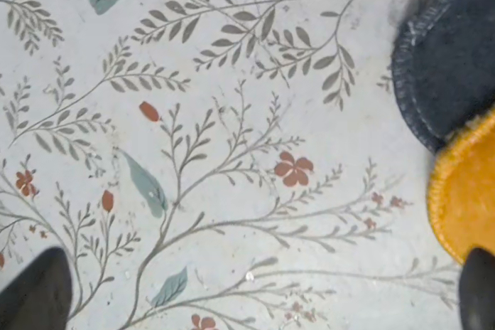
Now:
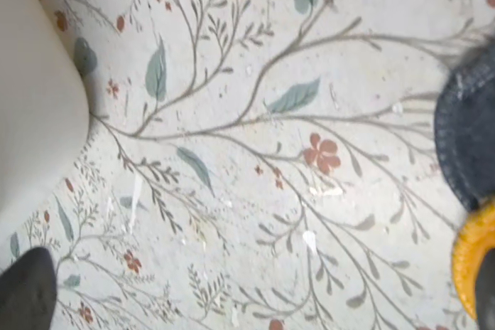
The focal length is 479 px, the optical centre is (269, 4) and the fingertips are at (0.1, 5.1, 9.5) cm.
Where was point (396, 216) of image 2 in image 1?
out of view
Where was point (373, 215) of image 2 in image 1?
out of view
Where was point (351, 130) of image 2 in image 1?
[221, 303]
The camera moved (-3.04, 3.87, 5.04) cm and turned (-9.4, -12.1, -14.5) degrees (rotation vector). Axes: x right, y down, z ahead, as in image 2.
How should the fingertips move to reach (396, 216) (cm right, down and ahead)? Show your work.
In image 1: out of view, so can't triangulate
Depth by eye: about 17.2 cm
Right of the camera: about 4.6 cm
Down from the camera: about 7.1 cm
Offset = (right, down, depth) - fingertips = (4.6, 7.1, 17.2) - (0.1, 5.1, 9.5) = (4.5, 2.0, 7.7) cm
Between the fingers? no
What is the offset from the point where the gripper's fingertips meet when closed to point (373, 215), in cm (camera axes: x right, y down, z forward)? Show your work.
In image 1: out of view, so can't triangulate
Depth by eye: about 17.8 cm
Right of the camera: about 3.9 cm
Down from the camera: about 7.3 cm
Offset = (right, down, depth) - fingertips = (3.9, 7.3, 17.8) - (0.1, 5.1, 9.5) = (3.8, 2.2, 8.3) cm
Between the fingers? no
